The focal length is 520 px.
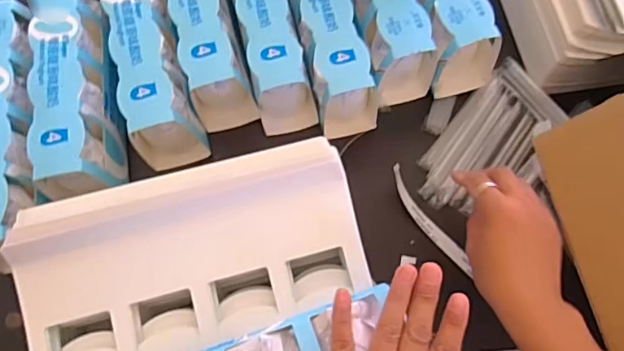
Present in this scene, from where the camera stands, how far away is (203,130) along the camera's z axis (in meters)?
0.586

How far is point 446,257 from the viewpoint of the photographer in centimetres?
53.5

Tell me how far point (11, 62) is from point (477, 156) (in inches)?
19.43

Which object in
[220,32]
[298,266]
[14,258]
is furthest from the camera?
[220,32]

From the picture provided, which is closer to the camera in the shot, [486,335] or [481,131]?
[486,335]

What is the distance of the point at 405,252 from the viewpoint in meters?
0.539

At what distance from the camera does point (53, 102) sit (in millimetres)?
505

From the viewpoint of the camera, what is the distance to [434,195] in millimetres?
558

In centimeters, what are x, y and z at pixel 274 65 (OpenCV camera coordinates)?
(-3.7, -11.0, 51.6)

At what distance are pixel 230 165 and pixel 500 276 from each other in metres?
0.236

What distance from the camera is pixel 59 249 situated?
1.327ft

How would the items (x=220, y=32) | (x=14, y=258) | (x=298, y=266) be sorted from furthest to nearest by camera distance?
1. (x=220, y=32)
2. (x=298, y=266)
3. (x=14, y=258)

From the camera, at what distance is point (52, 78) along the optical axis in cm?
51.4

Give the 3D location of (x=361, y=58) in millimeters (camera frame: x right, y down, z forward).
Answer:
(50, -117, 514)

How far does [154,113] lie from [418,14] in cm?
28.4

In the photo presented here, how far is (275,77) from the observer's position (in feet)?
1.688

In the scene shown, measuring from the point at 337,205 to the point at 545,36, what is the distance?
32.2cm

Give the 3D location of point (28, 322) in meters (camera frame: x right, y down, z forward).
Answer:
(-0.221, 0.115, 0.414)

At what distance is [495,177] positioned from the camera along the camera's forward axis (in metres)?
0.441

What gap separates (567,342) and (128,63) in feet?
1.504

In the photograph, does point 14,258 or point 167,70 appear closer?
point 14,258

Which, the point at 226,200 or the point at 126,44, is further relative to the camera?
the point at 126,44

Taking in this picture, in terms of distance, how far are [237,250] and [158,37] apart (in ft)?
0.818
